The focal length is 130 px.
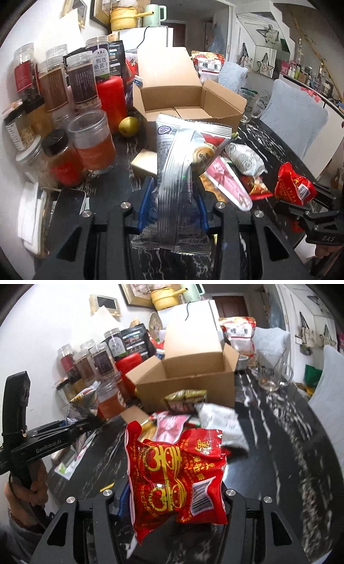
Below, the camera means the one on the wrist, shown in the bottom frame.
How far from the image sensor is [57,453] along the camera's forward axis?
300 millimetres

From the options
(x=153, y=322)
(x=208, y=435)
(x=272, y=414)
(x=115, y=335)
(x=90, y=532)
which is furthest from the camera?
(x=153, y=322)

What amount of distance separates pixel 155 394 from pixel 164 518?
272mm

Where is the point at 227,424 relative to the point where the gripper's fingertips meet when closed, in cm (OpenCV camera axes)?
(8.9, -4.8, 6.1)

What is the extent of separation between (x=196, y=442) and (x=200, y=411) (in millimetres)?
133

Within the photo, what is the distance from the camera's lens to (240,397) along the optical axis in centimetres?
30.2

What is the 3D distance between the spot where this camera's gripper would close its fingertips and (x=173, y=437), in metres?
0.081

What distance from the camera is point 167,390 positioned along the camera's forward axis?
0.953 feet

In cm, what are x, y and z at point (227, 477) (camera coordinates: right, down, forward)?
(8.4, 6.6, 16.8)

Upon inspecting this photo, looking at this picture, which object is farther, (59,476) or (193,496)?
(59,476)

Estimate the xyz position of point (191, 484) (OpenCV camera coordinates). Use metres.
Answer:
(0.016, 0.040, 0.093)

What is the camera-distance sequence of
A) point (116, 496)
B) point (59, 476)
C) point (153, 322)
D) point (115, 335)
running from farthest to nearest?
1. point (153, 322)
2. point (115, 335)
3. point (59, 476)
4. point (116, 496)

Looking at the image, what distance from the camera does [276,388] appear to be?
0.277 meters

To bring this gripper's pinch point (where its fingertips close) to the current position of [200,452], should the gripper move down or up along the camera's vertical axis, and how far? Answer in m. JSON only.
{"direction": "up", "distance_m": 0.020}

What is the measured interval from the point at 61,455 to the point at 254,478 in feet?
1.624

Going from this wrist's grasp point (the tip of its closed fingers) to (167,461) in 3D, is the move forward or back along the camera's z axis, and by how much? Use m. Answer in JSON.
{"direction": "back", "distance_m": 0.034}

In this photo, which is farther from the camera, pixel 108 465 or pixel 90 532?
pixel 108 465

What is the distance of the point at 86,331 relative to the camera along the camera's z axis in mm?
371

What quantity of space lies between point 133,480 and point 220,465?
0.212 ft

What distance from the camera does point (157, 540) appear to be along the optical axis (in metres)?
0.126

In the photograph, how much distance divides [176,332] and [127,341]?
0.719 ft

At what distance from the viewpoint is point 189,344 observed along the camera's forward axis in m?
0.432

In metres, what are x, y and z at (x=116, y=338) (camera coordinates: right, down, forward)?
(-0.173, -0.303, 0.332)

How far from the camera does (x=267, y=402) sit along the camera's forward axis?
0.849 feet

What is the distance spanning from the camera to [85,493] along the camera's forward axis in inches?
8.14

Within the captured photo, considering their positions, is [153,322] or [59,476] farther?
[153,322]

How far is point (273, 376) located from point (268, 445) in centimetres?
21.8
